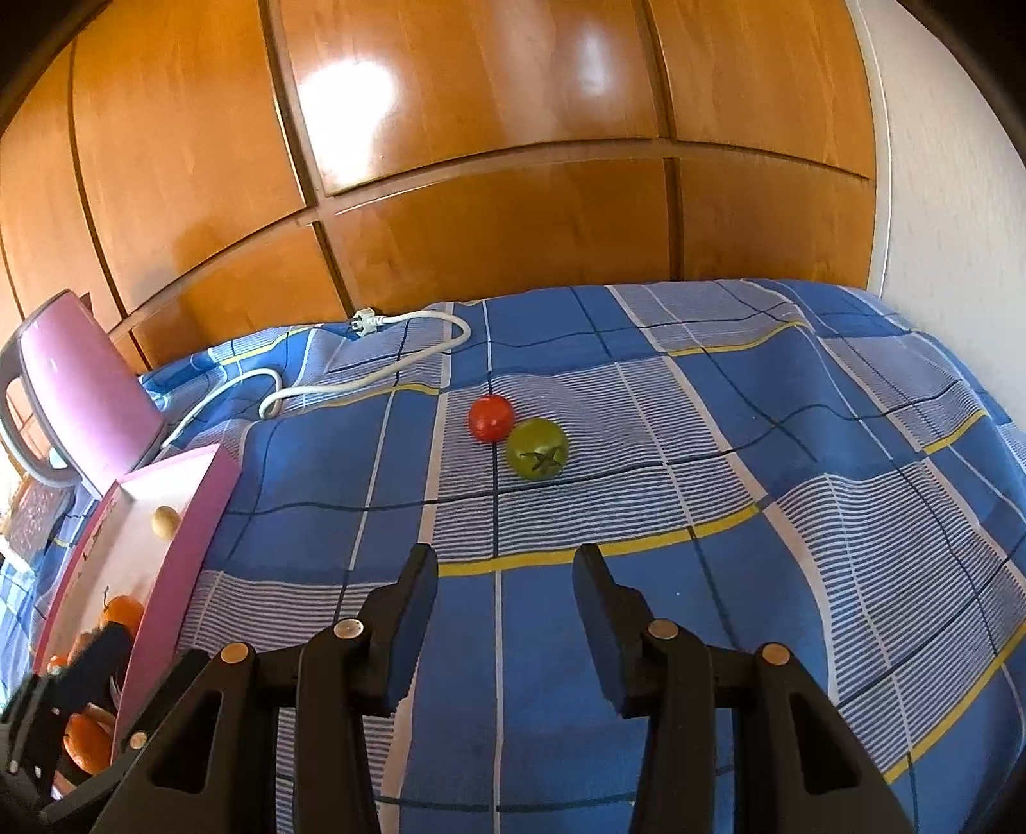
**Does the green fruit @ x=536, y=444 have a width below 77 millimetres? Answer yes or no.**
yes

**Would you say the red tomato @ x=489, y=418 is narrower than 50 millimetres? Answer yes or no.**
yes

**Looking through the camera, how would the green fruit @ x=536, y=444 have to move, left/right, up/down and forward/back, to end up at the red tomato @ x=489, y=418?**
25 millimetres left, then 16 millimetres up, then 36 millimetres forward

